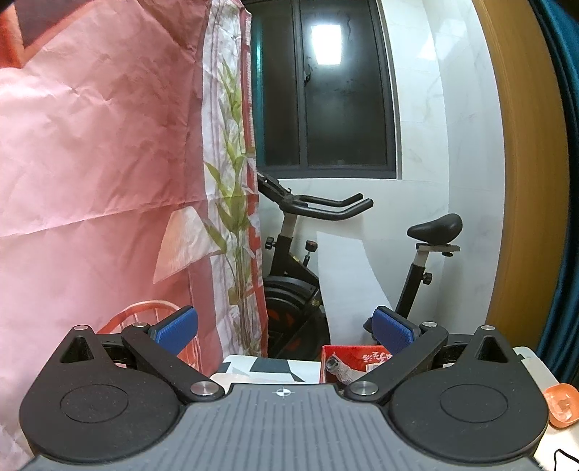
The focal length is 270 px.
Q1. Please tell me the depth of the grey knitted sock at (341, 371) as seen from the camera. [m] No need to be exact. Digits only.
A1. 0.51

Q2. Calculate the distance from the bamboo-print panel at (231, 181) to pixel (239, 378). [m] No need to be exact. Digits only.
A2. 0.55

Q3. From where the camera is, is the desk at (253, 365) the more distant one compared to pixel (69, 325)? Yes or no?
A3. yes

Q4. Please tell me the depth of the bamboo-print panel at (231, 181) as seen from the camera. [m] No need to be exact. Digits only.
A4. 0.77

